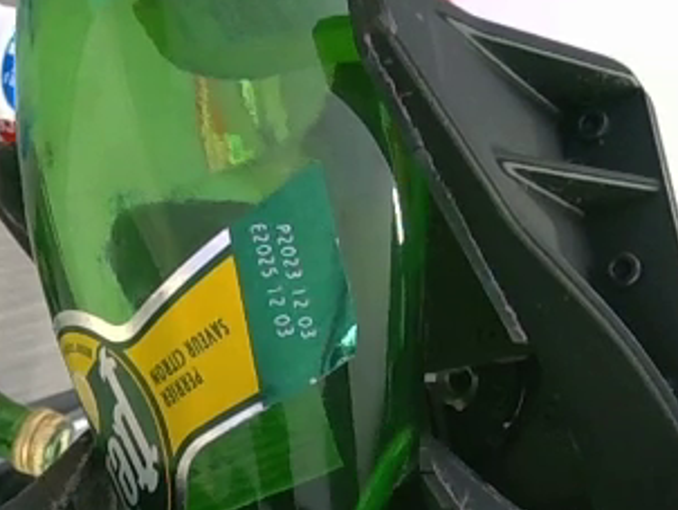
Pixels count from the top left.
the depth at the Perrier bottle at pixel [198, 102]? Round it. about 12 centimeters
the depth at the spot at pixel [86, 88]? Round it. about 12 centimeters
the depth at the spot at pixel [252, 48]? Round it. about 12 centimeters
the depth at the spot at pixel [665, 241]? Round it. about 18 centimeters
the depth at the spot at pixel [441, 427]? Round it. about 21 centimeters
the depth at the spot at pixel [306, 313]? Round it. about 11 centimeters
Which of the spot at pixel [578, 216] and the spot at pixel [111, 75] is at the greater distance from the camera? the spot at pixel [578, 216]
